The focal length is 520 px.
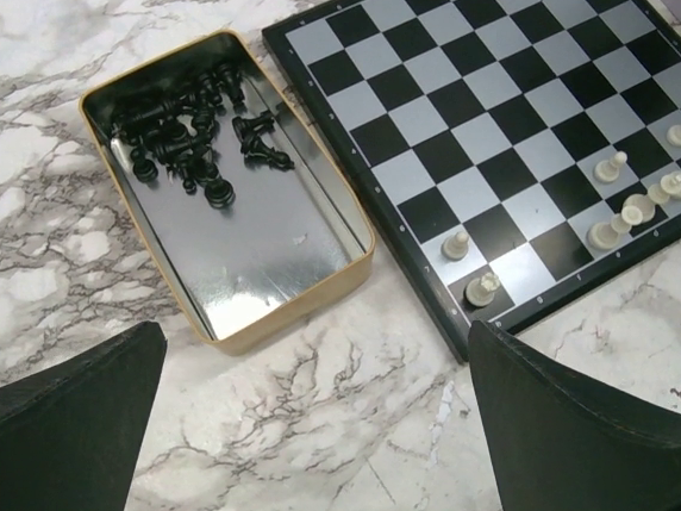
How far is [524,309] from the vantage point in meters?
0.321

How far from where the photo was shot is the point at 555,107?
1.215ft

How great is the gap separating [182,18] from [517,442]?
0.415 meters

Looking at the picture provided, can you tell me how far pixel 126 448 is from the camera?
0.120 m

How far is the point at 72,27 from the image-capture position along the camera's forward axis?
409 millimetres

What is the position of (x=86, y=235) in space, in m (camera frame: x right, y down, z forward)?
(-0.174, -0.014, 0.351)

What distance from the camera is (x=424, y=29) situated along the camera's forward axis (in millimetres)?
392

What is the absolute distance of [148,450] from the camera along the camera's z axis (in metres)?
0.306

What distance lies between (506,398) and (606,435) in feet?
0.138

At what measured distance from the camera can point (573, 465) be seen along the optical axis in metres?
0.084

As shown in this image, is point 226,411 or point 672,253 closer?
point 226,411

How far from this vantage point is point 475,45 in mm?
387

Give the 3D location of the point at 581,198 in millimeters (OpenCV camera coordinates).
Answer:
(162, -38, 347)

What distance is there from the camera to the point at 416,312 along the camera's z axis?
0.337 m

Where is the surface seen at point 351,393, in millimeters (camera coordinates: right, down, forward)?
(7, 86, 319)

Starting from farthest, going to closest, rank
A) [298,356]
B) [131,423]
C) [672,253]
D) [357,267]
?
[672,253]
[298,356]
[357,267]
[131,423]

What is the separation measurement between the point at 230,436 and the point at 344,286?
114 millimetres

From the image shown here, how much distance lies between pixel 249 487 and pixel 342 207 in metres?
0.185

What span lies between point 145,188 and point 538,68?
0.297 m

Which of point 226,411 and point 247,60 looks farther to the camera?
point 247,60

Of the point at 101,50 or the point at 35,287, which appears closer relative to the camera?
the point at 35,287

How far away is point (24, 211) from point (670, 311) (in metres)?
0.445

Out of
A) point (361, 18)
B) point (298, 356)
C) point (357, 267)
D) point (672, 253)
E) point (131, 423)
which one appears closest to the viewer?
point (131, 423)
